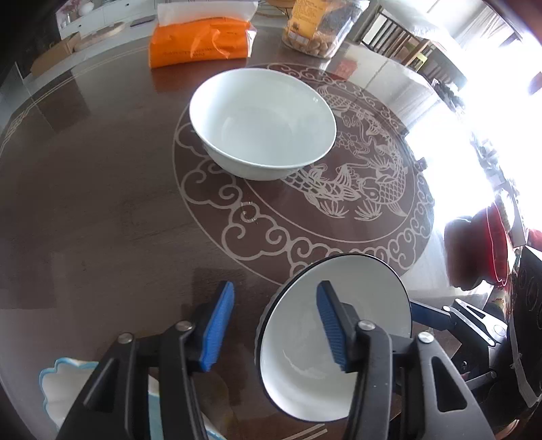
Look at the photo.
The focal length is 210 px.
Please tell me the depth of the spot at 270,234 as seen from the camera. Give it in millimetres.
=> That's 172 millimetres.
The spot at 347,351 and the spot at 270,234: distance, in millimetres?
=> Straight line: 117 millimetres.
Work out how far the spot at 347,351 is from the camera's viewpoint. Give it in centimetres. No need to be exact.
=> Approximately 7 centimetres.
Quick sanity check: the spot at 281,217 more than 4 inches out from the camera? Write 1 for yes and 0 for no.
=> 1
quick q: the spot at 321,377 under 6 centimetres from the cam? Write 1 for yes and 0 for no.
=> 0
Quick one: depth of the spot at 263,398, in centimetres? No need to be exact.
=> The camera is 14 centimetres from the spot at 263,398.
